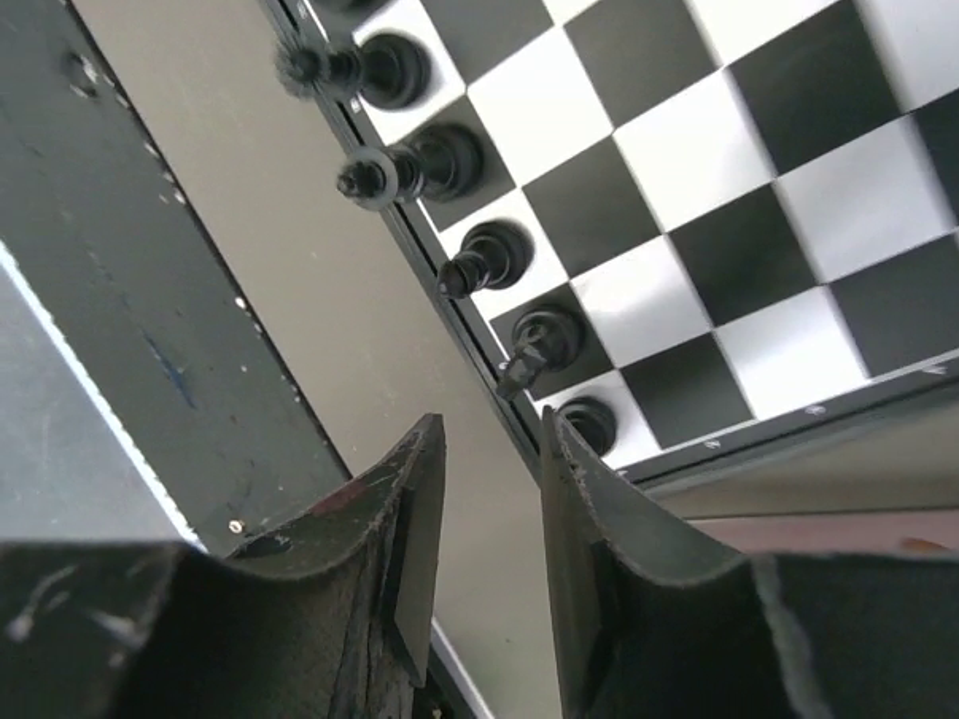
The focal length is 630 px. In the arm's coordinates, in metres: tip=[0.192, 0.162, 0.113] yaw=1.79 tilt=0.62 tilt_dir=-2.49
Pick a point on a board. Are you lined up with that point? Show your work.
Board: at (751, 155)
Spot straight below the gripper: (532, 372)
Gap right in the picture ~ 0.057 m
Gap up in the picture ~ 0.062 m
Picture right, in the arm's axes = (cos(yaw), sin(yaw)) = (cos(1.79), sin(1.79)) = (-0.217, 0.976)
Picture up, in the arm's axes = (-sin(yaw), cos(yaw)) = (-0.976, -0.217)
Move = gap right * picture right + gap up * picture up = 0.057 * (-0.217, 0.976) + 0.062 * (-0.976, -0.217) = (-0.073, 0.042) m
New position = tip + move = (0.192, 0.162) + (-0.073, 0.042) = (0.119, 0.204) m
Length of the move = sqrt((-0.073)**2 + 0.042**2) = 0.084 m
Lined up (within 0.02 m)? 0.084 >= 0.02, so no
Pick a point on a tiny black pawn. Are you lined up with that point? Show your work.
Tiny black pawn: at (589, 415)
Spot straight below the gripper: (532, 372)
Gap right in the picture ~ 0.014 m
Gap up in the picture ~ -0.027 m
Picture right, in the arm's axes = (cos(yaw), sin(yaw)) = (cos(1.79), sin(1.79)) = (-0.217, 0.976)
Picture up, in the arm's axes = (-sin(yaw), cos(yaw)) = (-0.976, -0.217)
Move = gap right * picture right + gap up * picture up = 0.014 * (-0.217, 0.976) + (-0.027) * (-0.976, -0.217) = (0.023, 0.020) m
New position = tip + move = (0.192, 0.162) + (0.023, 0.020) = (0.215, 0.182) m
Length of the move = sqrt(0.023**2 + 0.020**2) = 0.030 m
Lined up (within 0.02 m)? 0.030 >= 0.02, so no
